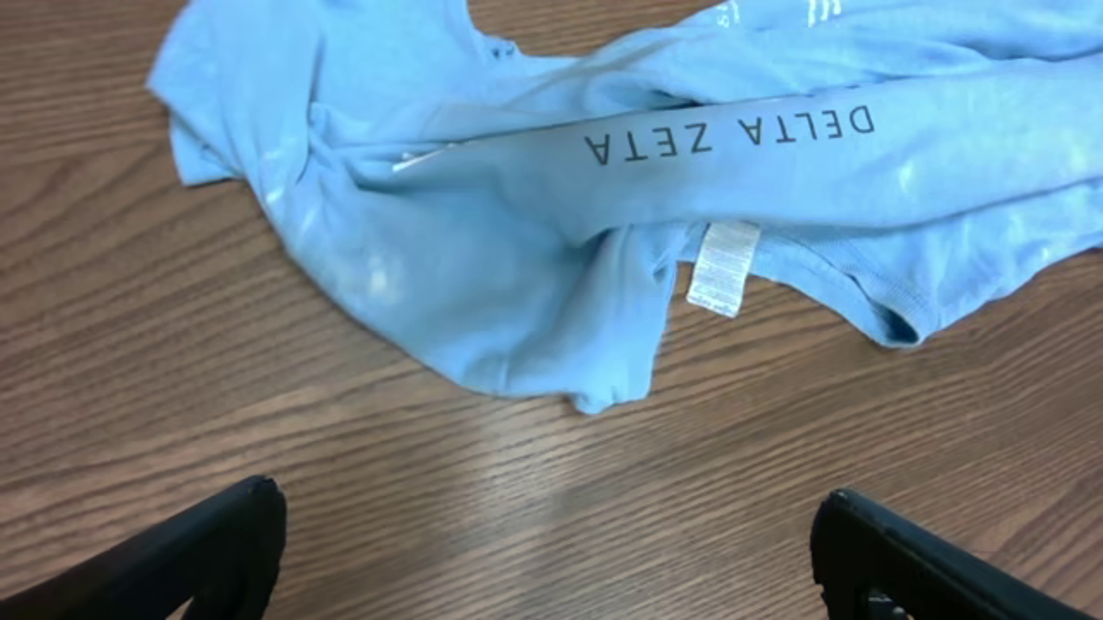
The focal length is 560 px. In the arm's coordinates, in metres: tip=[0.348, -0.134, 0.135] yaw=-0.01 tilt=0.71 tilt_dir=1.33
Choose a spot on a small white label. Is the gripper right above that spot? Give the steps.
Small white label: pixel (721, 269)
Going straight down, the gripper lands at: (484, 470)
Error right in the picture ≈ 0.111 m
Error up in the picture ≈ 0.094 m
Picture right, in the arm's axes = (cos(yaw), sin(yaw)) = (cos(-0.01), sin(-0.01)) = (1.000, -0.010)
Picture up, in the arm's axes = (-sin(yaw), cos(yaw)) = (0.010, 1.000)
Move = error right * picture right + error up * picture up = 0.111 * (1.000, -0.010) + 0.094 * (0.010, 1.000) = (0.112, 0.093) m
Goal = tip + move = (0.348, -0.134) + (0.112, 0.093) = (0.460, -0.041) m
Distance to move = sqrt(0.112^2 + 0.093^2) = 0.146 m
Lined up (within 0.02 m)? 0.146 >= 0.02, so no
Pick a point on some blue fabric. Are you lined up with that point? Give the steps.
Blue fabric: pixel (492, 183)
Going straight down, the gripper lands at: (484, 470)
Error right in the picture ≈ -0.003 m
Error up in the picture ≈ 0.118 m
Picture right, in the arm's axes = (cos(yaw), sin(yaw)) = (cos(-0.01), sin(-0.01)) = (1.000, -0.010)
Picture up, in the arm's axes = (-sin(yaw), cos(yaw)) = (0.010, 1.000)
Move = error right * picture right + error up * picture up = -0.003 * (1.000, -0.010) + 0.118 * (0.010, 1.000) = (-0.002, 0.118) m
Goal = tip + move = (0.348, -0.134) + (-0.002, 0.118) = (0.346, -0.016) m
Distance to move = sqrt((-0.002)^2 + 0.118^2) = 0.118 m
Lined up (within 0.02 m)? 0.118 >= 0.02, so no
